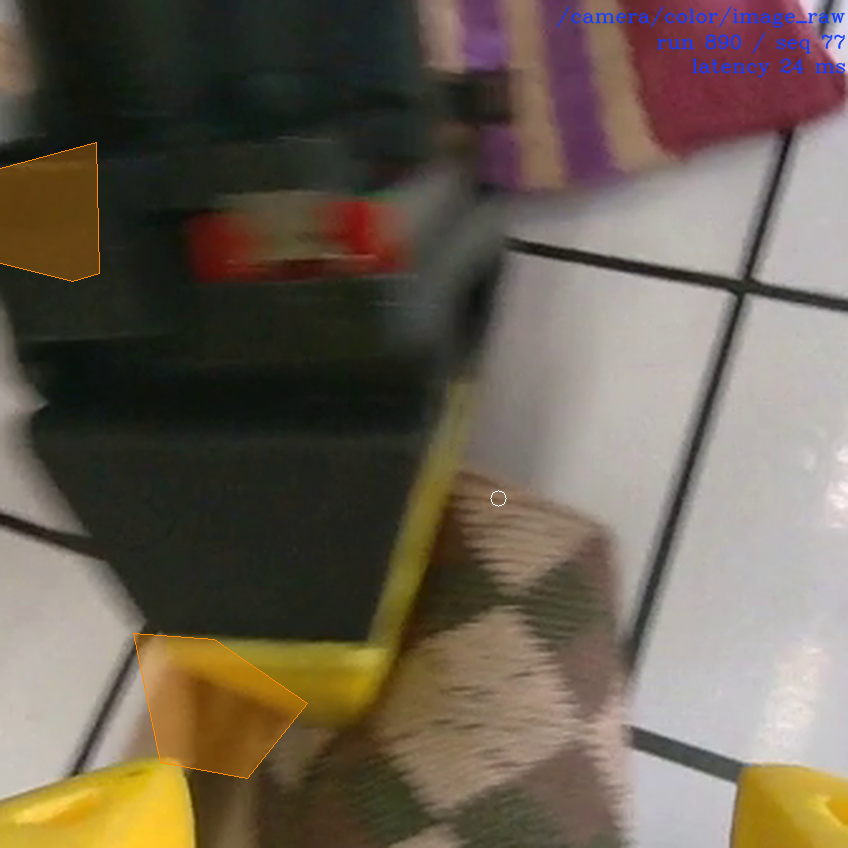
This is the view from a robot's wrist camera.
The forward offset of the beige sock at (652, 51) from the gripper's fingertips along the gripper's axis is eighteen centimetres.
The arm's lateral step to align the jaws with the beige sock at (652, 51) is five centimetres right.
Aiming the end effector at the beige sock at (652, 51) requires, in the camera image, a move up.
